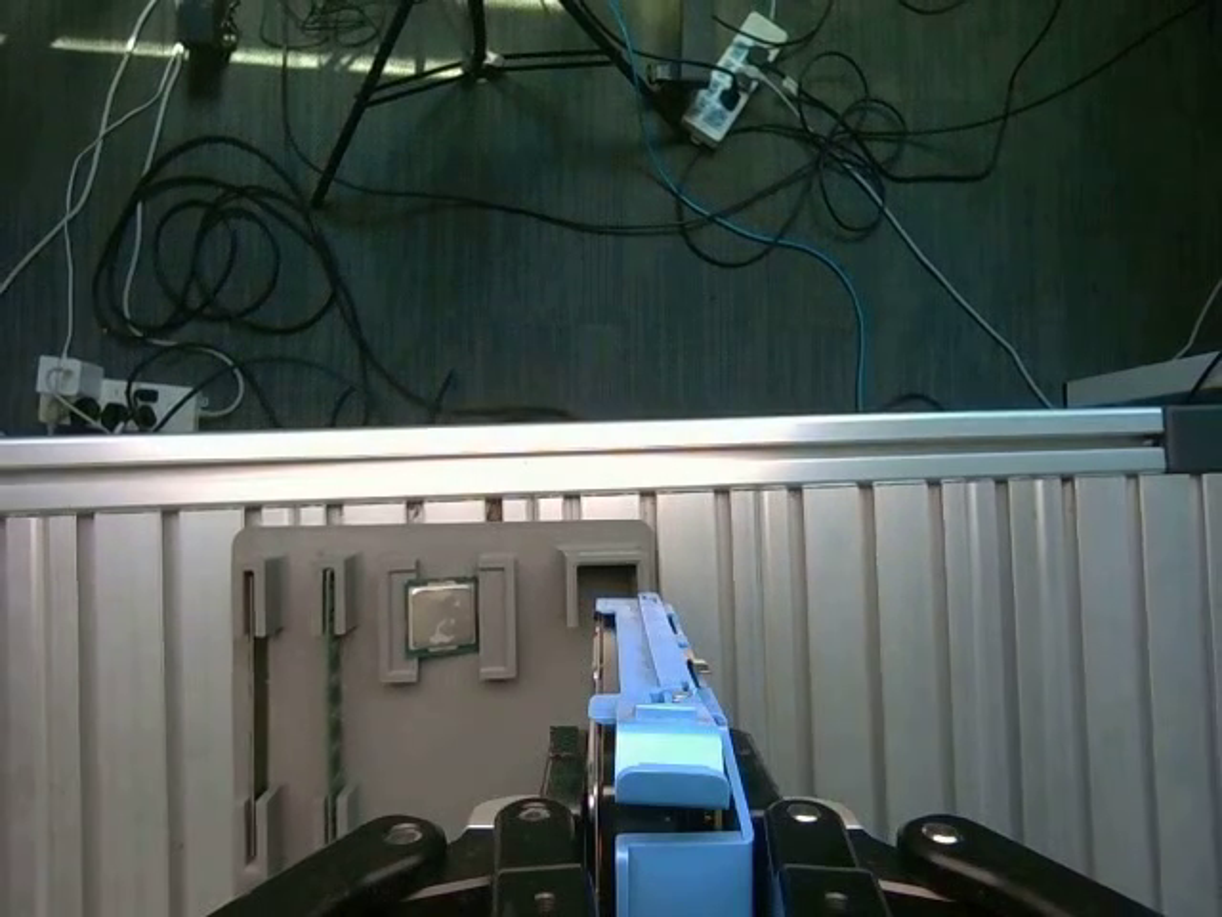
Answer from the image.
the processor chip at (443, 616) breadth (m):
0.03
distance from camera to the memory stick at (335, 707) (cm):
36
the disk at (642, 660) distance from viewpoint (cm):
18
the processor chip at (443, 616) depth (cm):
37
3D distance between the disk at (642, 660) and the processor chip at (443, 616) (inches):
8
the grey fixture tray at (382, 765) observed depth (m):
0.37
